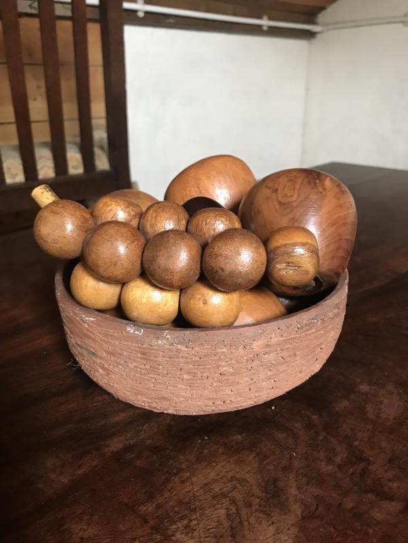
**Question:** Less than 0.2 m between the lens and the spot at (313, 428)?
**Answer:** Nope.

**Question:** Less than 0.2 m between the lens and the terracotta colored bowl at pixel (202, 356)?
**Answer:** Nope.

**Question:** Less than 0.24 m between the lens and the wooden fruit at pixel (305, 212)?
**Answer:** Nope.

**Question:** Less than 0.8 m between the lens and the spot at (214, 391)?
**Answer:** Yep.

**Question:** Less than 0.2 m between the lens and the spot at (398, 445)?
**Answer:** Nope.

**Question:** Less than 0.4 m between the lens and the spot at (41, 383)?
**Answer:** Nope.

